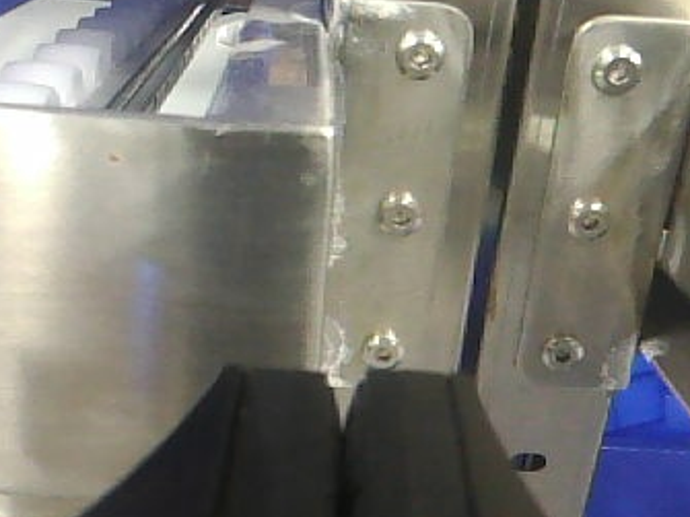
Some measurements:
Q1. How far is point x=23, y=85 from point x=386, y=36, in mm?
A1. ~98 millimeters

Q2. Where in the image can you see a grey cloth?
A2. I don't see a grey cloth.

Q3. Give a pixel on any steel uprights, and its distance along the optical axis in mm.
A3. x=439, y=83, 277 millimeters

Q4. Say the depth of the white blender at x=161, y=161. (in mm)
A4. No white blender in view, so I can't say.

